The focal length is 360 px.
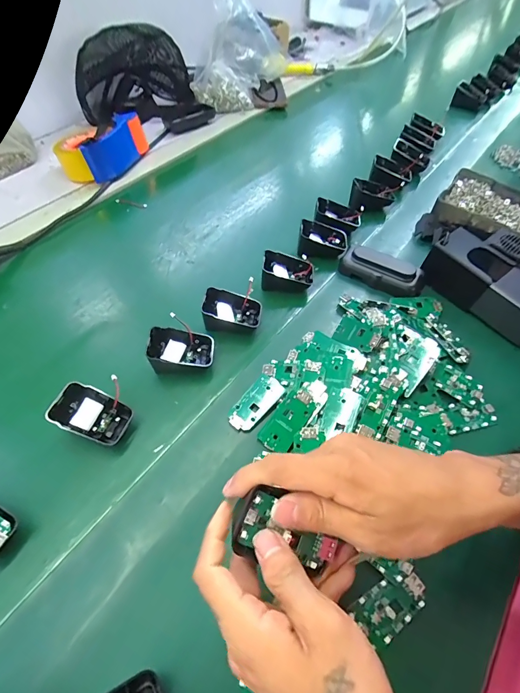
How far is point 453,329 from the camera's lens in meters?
0.44

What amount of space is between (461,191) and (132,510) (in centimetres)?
62.7

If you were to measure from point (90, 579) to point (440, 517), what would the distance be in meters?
0.26

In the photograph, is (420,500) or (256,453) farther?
(256,453)

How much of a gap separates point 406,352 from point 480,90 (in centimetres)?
82.1

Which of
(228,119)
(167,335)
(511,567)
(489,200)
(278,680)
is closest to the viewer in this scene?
(278,680)

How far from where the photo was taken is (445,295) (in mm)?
476

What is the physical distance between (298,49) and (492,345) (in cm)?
103.5

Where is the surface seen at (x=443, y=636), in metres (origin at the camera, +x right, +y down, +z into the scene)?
(0.138, 0.218, 0.273)

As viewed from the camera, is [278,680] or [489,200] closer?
[278,680]

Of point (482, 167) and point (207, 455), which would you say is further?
point (482, 167)

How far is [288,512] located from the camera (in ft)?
0.73

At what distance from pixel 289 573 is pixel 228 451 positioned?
151 millimetres

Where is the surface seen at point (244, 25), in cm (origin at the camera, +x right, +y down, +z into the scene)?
(-3.0, -63.4, 71.9)

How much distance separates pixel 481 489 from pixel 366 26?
1.43 metres

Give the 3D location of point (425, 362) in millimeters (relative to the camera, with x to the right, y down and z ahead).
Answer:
(169, 16, 372)

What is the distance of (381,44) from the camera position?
1.01 meters

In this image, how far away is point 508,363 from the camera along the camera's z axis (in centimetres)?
42.1

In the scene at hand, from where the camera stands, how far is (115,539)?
0.30m

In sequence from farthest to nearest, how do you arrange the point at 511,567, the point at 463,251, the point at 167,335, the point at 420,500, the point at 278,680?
1. the point at 463,251
2. the point at 167,335
3. the point at 511,567
4. the point at 420,500
5. the point at 278,680

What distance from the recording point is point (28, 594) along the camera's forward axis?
275 millimetres

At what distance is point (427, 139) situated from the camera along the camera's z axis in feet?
2.28

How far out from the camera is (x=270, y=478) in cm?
22.3
